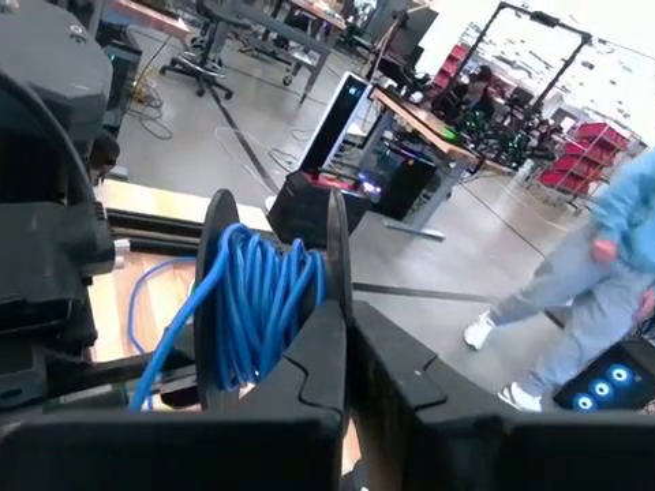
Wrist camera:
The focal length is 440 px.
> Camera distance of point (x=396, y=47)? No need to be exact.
3.52 meters
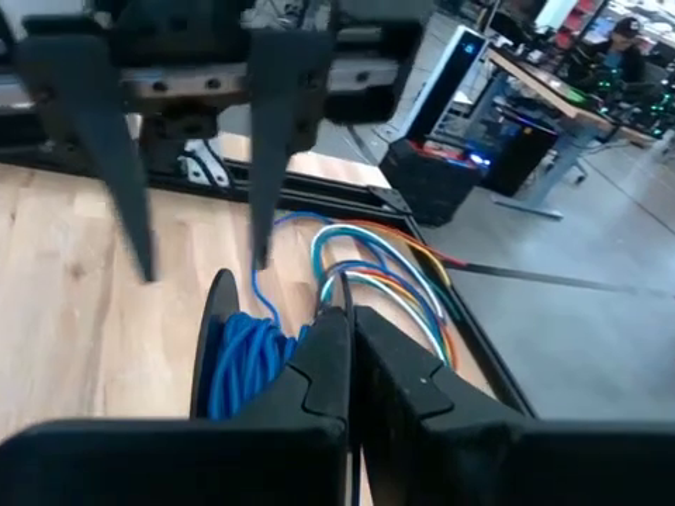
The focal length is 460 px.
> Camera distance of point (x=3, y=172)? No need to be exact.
0.46 meters
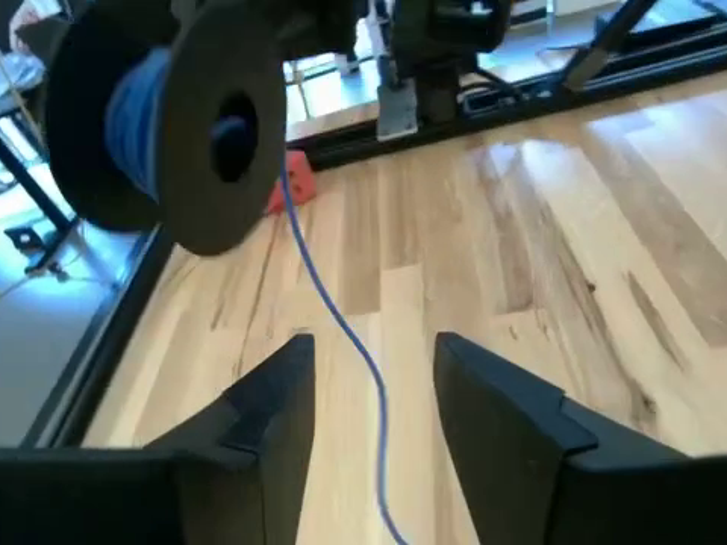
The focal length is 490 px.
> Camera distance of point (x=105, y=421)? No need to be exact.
0.43 meters
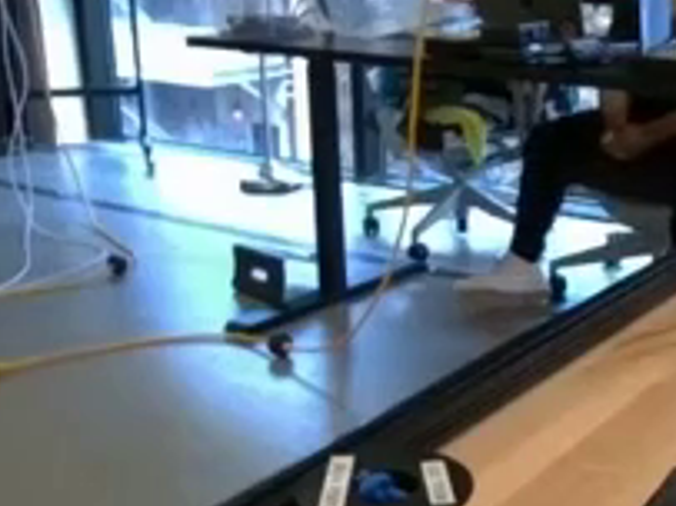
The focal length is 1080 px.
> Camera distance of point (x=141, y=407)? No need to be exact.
2.72 meters
